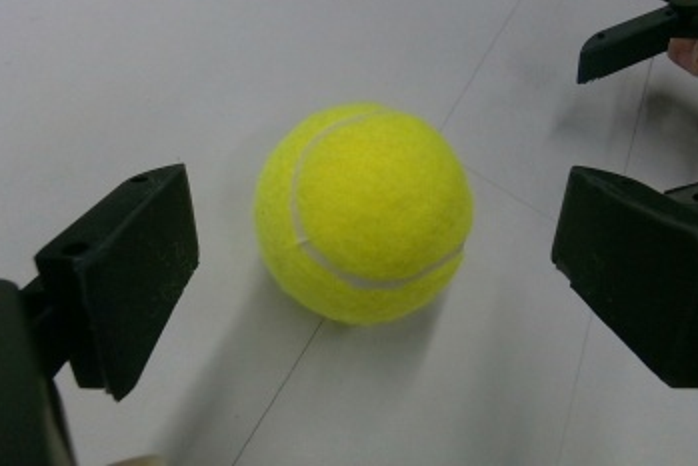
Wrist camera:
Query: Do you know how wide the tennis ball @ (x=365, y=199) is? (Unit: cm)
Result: 6.0 cm
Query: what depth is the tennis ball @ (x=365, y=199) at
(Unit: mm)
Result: 105 mm
